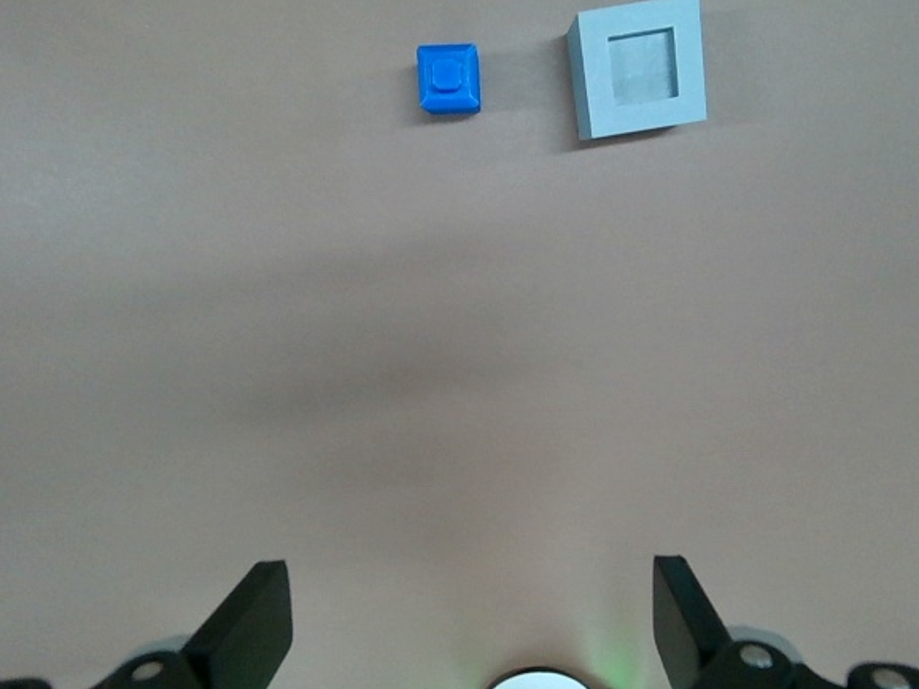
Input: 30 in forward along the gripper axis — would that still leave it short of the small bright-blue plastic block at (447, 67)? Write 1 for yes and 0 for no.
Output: 0
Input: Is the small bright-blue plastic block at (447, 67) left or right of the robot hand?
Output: left
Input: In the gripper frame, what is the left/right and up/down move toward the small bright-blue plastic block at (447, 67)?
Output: left by 1.7 in; up by 8.7 in
